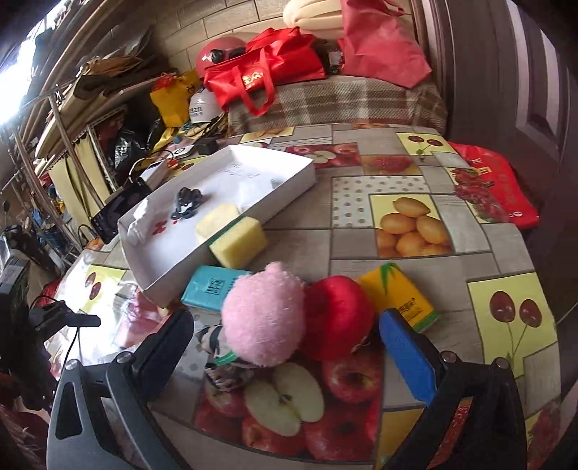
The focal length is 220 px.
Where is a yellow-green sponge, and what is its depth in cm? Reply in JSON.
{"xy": [238, 242], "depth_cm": 23.5}
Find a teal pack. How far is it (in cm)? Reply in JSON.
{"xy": [213, 287], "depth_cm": 21.2}
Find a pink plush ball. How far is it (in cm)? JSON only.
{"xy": [264, 311], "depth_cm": 13.2}
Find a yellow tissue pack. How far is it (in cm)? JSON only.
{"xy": [401, 293], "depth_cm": 16.9}
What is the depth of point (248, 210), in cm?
26.8
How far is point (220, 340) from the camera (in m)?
0.157
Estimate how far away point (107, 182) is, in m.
0.880
